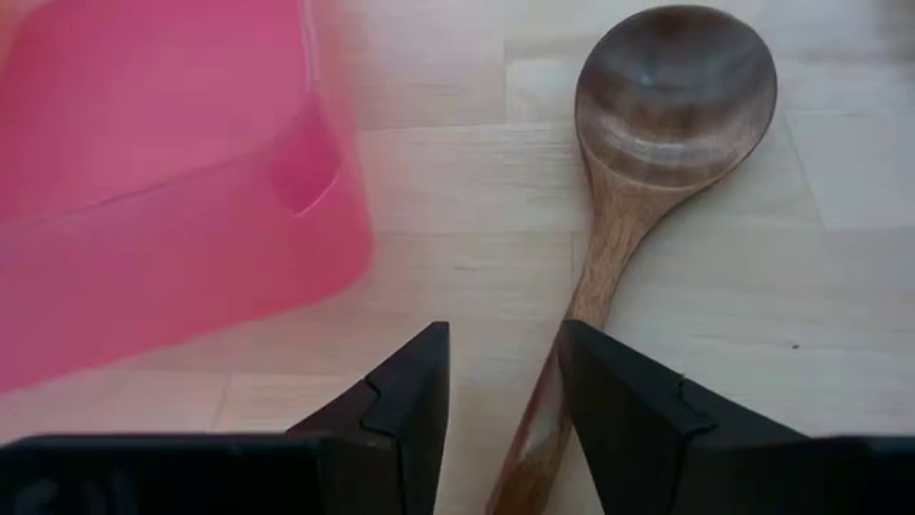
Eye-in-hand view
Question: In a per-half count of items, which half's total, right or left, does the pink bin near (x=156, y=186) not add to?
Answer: Right.

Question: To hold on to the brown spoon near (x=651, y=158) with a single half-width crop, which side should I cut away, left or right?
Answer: Left.

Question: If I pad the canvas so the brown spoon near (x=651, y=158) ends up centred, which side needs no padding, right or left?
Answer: Left.

